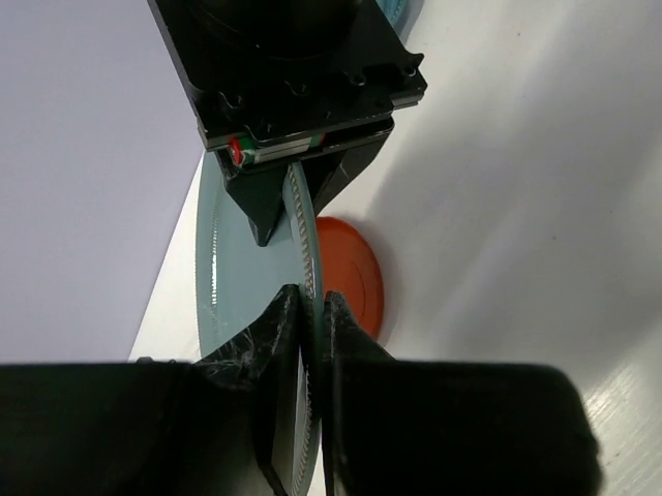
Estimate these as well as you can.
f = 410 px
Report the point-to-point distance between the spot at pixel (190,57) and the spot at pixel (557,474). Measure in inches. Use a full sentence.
The actual distance between the spot at pixel (190,57) and the spot at pixel (557,474) is close to 4.9 in.

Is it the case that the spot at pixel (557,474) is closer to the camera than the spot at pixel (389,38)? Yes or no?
Yes.

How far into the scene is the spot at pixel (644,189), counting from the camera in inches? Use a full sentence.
Relative to the camera, the spot at pixel (644,189) sits at a depth of 9.6 in.

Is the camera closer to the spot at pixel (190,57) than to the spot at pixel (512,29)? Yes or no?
Yes.

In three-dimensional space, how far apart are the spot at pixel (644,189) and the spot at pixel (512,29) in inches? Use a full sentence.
From the spot at pixel (644,189) to the spot at pixel (512,29) it is 6.4 in.

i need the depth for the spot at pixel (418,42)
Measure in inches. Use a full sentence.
The distance from the camera to the spot at pixel (418,42) comes out to 15.1 in.

